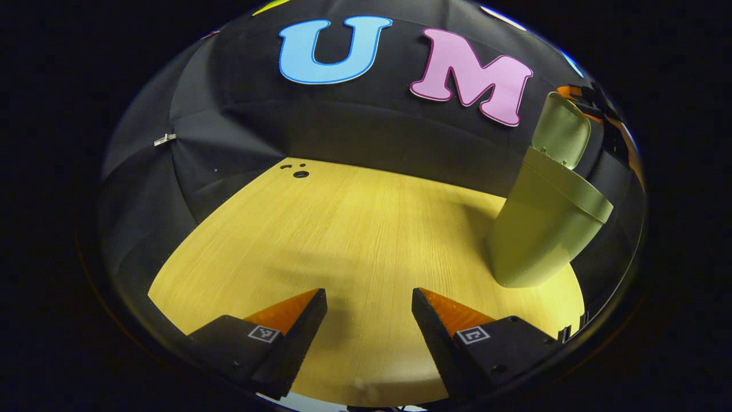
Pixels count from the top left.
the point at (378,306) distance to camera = 24cm
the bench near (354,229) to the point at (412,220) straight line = 15cm
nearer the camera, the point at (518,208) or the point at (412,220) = the point at (518,208)
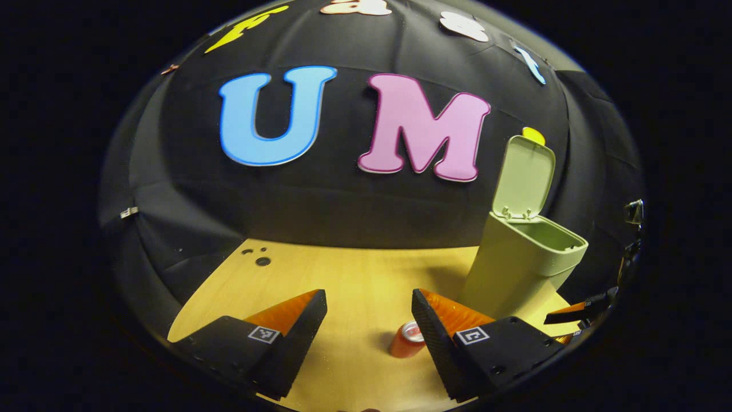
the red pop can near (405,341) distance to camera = 21cm
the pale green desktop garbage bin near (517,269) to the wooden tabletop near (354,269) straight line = 44cm
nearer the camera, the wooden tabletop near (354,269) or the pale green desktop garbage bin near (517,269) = the pale green desktop garbage bin
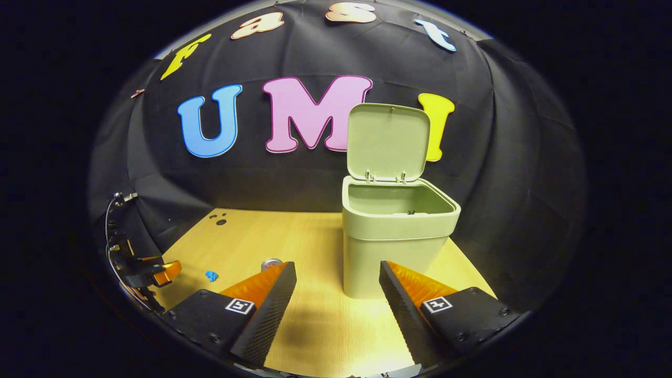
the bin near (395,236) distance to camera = 23cm
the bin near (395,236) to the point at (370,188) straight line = 20cm
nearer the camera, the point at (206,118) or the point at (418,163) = the point at (418,163)
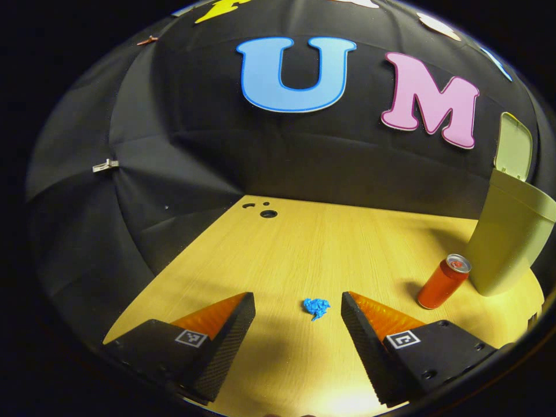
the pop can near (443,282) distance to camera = 18cm
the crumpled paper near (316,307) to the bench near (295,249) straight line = 18cm
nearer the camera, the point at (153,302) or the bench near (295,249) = the point at (153,302)
